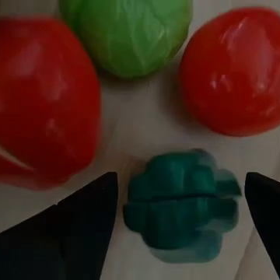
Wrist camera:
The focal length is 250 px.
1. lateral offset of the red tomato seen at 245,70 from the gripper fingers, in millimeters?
Right by 22 mm
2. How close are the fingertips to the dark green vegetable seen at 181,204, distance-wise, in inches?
Approximately 0.8 in
